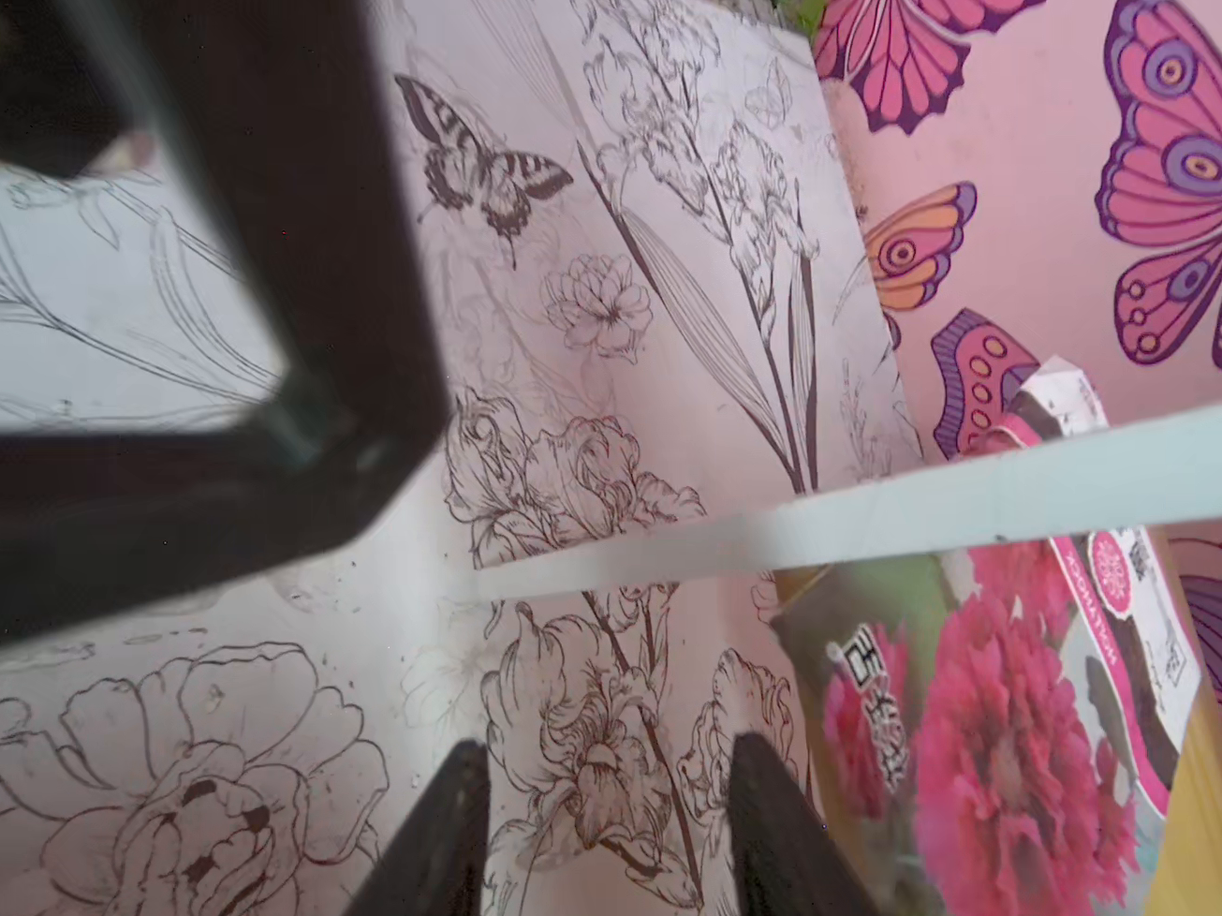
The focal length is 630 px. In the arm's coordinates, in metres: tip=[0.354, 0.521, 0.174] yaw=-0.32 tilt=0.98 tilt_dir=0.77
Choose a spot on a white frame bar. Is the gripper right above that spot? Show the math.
White frame bar: pixel (993, 490)
Spot straight below the gripper: (356, 717)
Offset right in the image ≈ 0.033 m
Offset up in the image ≈ 0.037 m
Image right, in the arm's axes = (cos(yaw), sin(yaw)) = (cos(-0.32), sin(-0.32)) = (0.949, -0.315)
Image up, in the arm's axes = (-sin(yaw), cos(yaw)) = (0.315, 0.949)
Move = offset right · image right + offset up · image up = 0.033 · (0.949, -0.315) + 0.037 · (0.315, 0.949) = (0.043, 0.025) m
Target = tip + move = (0.354, 0.521) + (0.043, 0.025) = (0.397, 0.546) m
Length of the move = √(0.043² + 0.025²) = 0.050 m
Lined up (within 0.02 m)? 0.050 ≥ 0.02, so no
